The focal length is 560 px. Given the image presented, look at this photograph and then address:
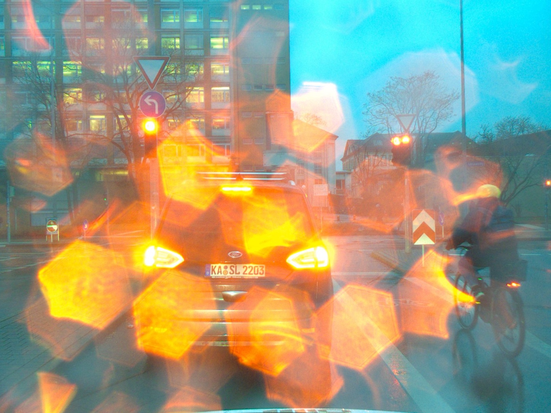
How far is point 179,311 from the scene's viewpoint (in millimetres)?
4635

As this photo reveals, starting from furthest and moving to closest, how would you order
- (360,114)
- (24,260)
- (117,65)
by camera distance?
(24,260) > (360,114) > (117,65)

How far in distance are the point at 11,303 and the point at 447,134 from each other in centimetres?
2230

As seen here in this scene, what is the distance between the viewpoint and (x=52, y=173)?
29888 millimetres

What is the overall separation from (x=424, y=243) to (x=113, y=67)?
25.8 feet

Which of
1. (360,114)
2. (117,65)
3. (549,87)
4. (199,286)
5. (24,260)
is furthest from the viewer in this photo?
(24,260)

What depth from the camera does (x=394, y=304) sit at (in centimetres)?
1240

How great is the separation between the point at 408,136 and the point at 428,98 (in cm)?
338

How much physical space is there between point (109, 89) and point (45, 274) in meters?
18.6

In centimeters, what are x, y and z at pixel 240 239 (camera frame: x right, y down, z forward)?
(-29, 27, 471)

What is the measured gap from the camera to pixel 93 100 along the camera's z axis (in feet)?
40.0

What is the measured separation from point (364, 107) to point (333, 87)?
1.04 meters

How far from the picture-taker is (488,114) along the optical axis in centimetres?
1200

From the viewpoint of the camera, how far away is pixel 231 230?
15.6 feet

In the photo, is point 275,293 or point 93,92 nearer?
point 275,293

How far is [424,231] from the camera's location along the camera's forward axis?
12444mm

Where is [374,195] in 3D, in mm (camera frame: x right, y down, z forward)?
(2262, -233, 12698)

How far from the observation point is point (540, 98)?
38.2 ft

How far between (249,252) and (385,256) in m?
8.36

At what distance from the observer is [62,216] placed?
28.6 metres

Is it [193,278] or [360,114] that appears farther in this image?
[360,114]

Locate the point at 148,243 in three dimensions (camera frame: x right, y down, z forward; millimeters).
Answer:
(-1062, 296, 4677)

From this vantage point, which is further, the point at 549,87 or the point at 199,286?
the point at 549,87
